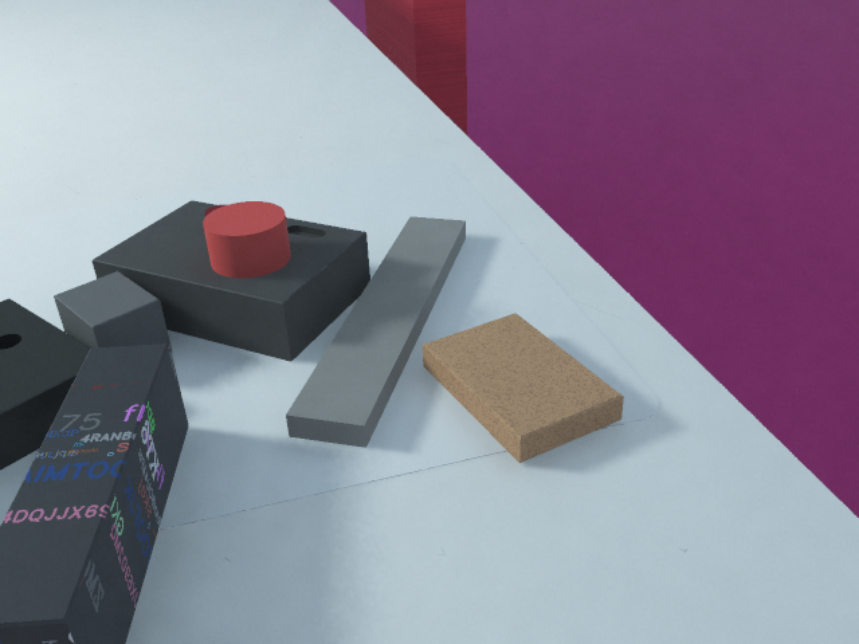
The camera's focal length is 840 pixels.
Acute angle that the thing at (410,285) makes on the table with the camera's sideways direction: 76 degrees
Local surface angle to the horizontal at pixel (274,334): 90 degrees
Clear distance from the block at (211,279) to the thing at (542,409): 2.2 inches
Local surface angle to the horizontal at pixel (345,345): 0 degrees
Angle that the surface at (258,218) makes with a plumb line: 90 degrees
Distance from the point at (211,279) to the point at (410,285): 3.7 inches
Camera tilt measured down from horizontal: 32 degrees
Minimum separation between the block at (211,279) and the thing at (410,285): 0.2 inches
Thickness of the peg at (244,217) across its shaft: 1.5 inches
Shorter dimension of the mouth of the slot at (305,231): 0.4 inches
